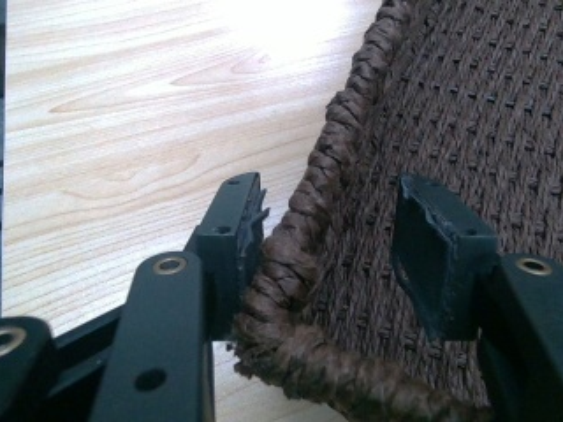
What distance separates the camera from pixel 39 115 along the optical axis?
0.244 meters

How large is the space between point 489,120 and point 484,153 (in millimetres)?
25

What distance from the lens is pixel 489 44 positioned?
0.245 metres

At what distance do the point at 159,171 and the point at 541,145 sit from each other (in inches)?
8.64

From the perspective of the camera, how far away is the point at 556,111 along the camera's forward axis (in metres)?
0.219

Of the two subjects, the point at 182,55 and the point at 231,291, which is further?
the point at 182,55

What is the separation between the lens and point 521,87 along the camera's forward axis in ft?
0.748

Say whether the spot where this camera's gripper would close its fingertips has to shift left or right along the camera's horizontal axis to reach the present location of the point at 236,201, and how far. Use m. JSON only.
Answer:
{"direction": "left", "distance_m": 0.028}

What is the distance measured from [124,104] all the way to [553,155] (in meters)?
0.258

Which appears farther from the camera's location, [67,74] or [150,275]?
[67,74]

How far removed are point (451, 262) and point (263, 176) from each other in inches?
5.86

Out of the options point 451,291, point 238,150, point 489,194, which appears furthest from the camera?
point 238,150

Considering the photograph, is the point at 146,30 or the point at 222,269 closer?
the point at 222,269

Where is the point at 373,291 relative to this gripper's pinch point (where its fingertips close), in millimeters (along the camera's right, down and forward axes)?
(27, 36, 70)

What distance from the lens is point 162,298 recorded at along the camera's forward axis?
6.8 centimetres

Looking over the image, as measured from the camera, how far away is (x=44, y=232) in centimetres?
20.9

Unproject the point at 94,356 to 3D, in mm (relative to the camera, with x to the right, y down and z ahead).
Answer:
(-33, 26, 69)

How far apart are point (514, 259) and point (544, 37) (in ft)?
0.822

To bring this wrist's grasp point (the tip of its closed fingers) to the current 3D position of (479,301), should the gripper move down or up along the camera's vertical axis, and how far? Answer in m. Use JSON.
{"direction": "down", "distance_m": 0.017}

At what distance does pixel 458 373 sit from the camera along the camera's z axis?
6.38 inches

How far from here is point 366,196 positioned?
0.201 meters

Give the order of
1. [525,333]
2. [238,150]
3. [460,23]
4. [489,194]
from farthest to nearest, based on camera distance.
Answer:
[460,23] > [238,150] > [489,194] > [525,333]

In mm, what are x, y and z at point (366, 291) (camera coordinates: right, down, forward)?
(41, 38, 181)

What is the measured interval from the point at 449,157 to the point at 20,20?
31.0 centimetres

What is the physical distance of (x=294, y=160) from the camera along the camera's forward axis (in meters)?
0.219

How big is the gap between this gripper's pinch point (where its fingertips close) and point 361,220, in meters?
0.087

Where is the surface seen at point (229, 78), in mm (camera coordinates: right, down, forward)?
(-33, -86, 248)
